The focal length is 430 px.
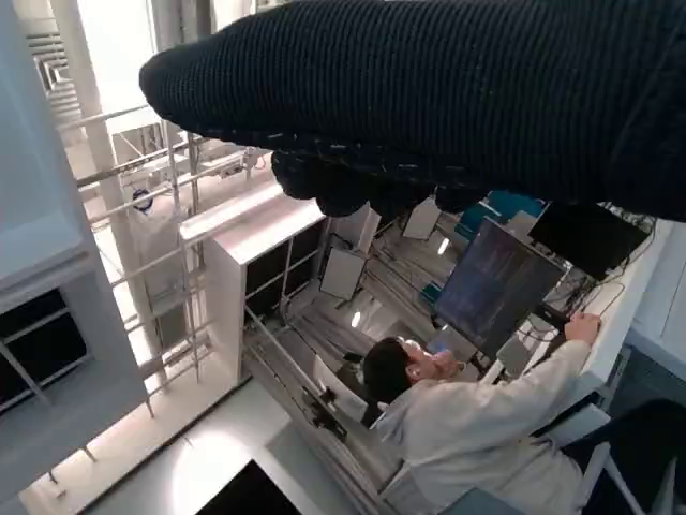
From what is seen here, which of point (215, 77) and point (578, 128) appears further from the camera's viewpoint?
point (215, 77)

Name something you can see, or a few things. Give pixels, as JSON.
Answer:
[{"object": "seated person", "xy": [472, 420]}]

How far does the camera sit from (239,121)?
0.271 ft

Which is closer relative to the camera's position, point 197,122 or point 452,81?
point 452,81

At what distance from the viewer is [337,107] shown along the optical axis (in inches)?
2.82

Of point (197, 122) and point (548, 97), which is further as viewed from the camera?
point (197, 122)

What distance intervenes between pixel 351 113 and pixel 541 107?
0.095 feet

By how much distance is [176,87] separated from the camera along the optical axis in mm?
85

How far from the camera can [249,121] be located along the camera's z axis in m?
0.08

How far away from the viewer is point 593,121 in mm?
55

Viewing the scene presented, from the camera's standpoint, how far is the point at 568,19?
5.5 centimetres

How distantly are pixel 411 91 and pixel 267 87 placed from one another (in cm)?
2.7

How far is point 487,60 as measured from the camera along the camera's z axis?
6.0 cm

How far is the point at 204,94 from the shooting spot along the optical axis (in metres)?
0.08

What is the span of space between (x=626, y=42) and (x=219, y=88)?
2.53 inches

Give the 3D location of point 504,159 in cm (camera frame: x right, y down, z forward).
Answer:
(2.4, -1.4, 6.4)

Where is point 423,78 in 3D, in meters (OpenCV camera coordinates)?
(0.012, -0.026, 0.064)

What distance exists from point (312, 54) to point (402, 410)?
1.25m
